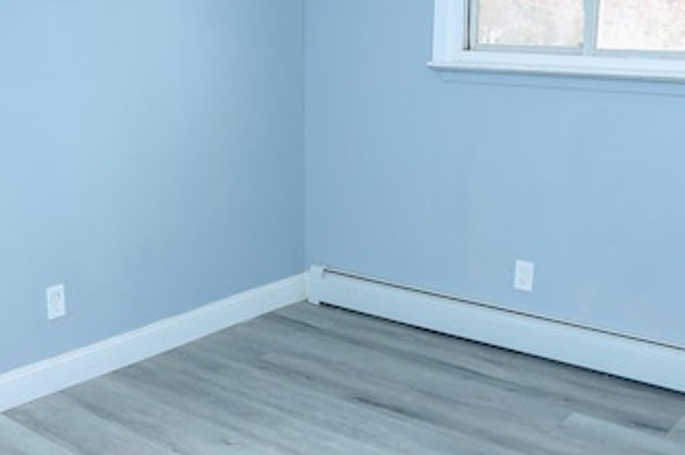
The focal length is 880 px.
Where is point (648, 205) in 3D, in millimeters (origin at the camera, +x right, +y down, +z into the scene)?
(1147, -86, 3489)

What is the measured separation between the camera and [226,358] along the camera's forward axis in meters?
3.72

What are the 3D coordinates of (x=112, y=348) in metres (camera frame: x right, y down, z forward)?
(-0.93, 0.49, 3.52)

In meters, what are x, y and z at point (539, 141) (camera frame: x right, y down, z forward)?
(0.79, -0.35, 3.69)

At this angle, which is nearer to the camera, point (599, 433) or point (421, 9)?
point (599, 433)

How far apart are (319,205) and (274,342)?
0.78 meters

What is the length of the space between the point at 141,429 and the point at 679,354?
6.66ft

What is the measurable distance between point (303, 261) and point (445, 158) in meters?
0.98

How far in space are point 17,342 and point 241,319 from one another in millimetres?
1204

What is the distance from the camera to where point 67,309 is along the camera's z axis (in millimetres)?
3324

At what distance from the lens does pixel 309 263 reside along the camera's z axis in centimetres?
447

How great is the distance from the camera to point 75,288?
3.34m

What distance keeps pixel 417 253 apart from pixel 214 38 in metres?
1.33

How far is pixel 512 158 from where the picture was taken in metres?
3.76

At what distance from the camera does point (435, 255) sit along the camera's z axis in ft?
13.3

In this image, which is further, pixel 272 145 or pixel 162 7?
pixel 272 145

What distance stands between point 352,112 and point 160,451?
6.24 feet

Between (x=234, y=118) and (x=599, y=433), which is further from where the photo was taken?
(x=234, y=118)

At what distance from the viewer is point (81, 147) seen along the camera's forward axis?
327 centimetres

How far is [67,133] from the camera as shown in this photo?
10.5 feet

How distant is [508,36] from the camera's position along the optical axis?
3.79m
